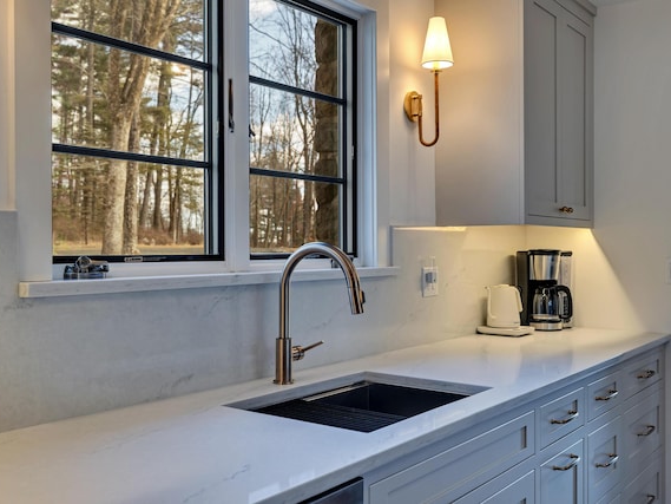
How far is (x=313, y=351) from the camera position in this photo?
2.15 m

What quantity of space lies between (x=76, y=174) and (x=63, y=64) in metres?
0.25

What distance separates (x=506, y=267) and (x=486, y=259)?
208 mm

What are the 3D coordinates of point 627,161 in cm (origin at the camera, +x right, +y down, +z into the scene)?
(130, -40, 310)

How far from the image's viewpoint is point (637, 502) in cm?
273

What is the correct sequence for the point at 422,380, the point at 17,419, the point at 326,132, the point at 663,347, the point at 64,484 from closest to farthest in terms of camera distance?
the point at 64,484 → the point at 17,419 → the point at 422,380 → the point at 326,132 → the point at 663,347

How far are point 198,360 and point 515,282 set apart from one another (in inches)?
75.8

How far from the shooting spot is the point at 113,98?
5.61ft

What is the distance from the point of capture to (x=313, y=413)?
171 centimetres

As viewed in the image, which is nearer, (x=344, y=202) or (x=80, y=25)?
(x=80, y=25)

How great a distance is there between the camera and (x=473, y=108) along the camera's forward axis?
8.98 ft

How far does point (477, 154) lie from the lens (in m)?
2.71

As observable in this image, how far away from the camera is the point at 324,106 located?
2.41 m

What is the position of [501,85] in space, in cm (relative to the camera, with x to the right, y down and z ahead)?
(63, -63, 266)

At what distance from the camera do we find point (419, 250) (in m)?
2.67

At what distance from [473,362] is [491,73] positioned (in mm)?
1137

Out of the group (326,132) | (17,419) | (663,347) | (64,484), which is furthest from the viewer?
(663,347)

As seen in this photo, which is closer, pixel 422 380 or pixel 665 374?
pixel 422 380

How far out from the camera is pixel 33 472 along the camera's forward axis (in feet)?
3.76

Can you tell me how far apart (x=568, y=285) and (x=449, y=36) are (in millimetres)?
1263

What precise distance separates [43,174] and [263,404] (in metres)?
0.76

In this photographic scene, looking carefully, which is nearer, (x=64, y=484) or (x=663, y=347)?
(x=64, y=484)

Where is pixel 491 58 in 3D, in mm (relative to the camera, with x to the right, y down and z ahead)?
(599, -744, 2680)
